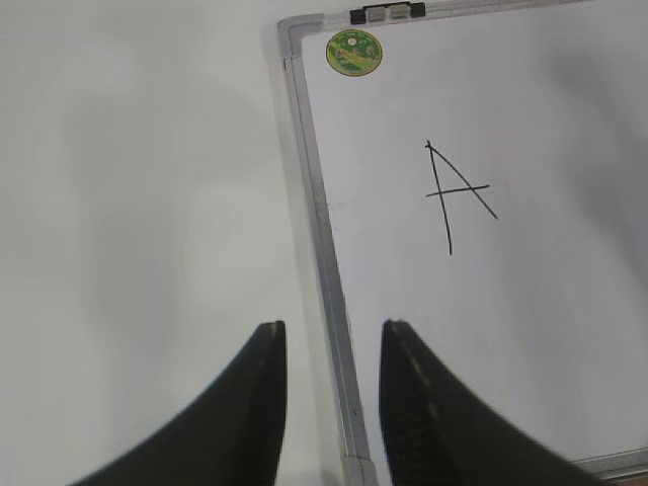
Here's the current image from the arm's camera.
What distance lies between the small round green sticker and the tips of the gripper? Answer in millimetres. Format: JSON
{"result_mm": 426}
